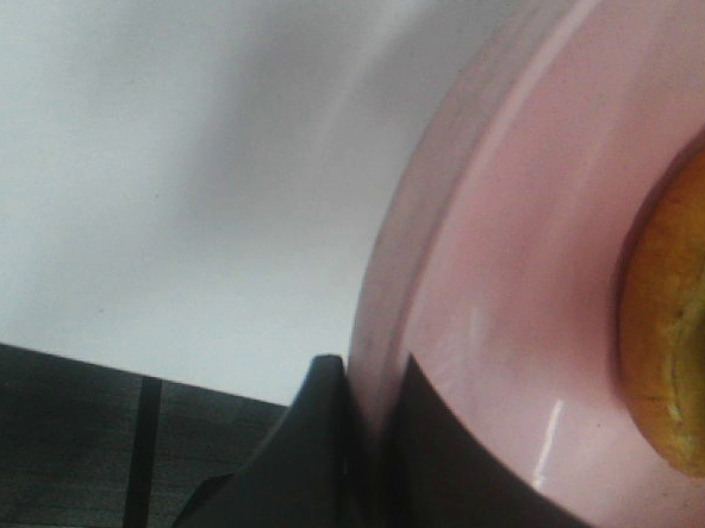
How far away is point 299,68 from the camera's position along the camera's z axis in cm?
16.7

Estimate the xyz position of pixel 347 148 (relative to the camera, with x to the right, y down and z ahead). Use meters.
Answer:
(-0.002, -0.036, 0.183)

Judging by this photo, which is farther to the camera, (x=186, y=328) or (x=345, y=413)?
(x=186, y=328)

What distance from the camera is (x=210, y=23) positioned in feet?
0.50

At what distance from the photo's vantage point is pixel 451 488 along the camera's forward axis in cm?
7.5

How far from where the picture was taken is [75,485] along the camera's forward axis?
1.06 meters

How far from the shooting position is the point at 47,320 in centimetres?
17.1

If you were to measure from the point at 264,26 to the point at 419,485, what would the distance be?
5.06 inches

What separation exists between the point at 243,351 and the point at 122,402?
0.94 m

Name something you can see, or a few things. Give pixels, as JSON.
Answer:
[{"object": "pink dish", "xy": [504, 276]}, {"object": "burger", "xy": [677, 335]}]

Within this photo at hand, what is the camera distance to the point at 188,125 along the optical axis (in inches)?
6.37

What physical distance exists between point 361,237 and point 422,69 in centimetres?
5.7

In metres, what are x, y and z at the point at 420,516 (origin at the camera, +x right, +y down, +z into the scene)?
(0.008, 0.028, 0.068)

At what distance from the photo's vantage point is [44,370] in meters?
0.96

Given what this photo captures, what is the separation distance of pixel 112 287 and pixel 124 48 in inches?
2.66

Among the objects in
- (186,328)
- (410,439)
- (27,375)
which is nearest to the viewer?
(410,439)

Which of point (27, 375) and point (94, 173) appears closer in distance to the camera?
point (94, 173)

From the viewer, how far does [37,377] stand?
96.2 centimetres
